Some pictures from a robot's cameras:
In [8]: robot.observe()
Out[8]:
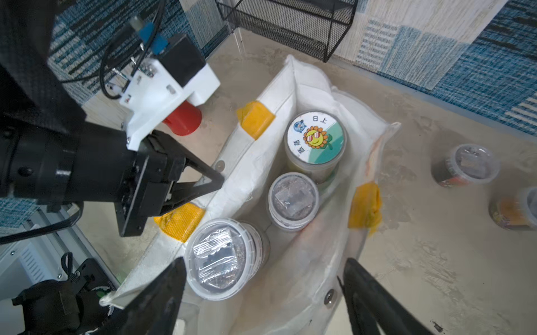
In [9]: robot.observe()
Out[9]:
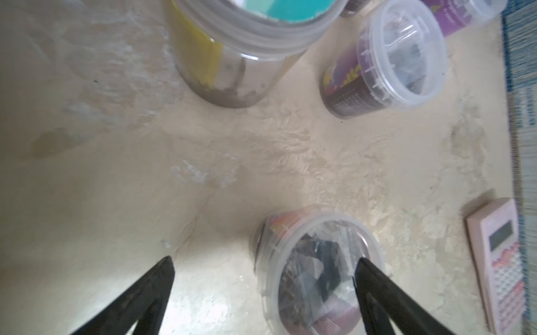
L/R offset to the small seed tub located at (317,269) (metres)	right by 0.026
